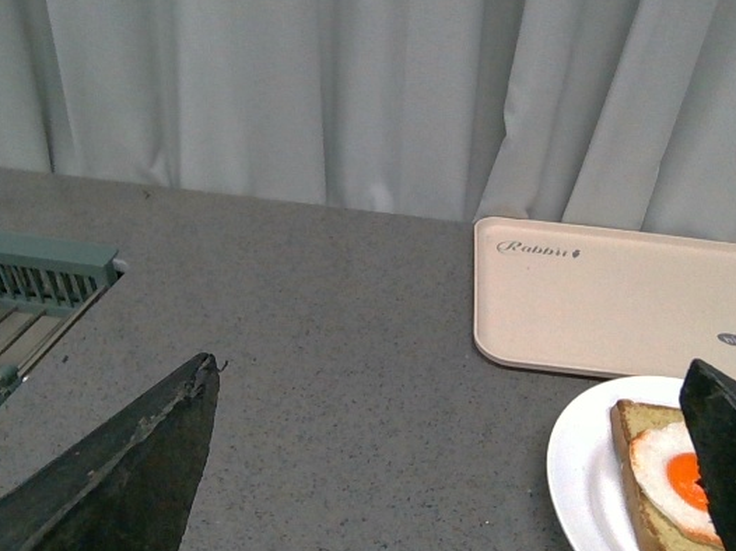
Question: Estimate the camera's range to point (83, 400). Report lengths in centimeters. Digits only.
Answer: 45.3

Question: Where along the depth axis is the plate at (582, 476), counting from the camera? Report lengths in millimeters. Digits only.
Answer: 375

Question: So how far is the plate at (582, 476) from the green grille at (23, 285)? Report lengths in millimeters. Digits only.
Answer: 603

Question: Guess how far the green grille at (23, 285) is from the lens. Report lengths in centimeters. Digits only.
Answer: 63.3

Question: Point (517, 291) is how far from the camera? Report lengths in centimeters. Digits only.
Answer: 59.1

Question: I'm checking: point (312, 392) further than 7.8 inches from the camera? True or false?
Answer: True.

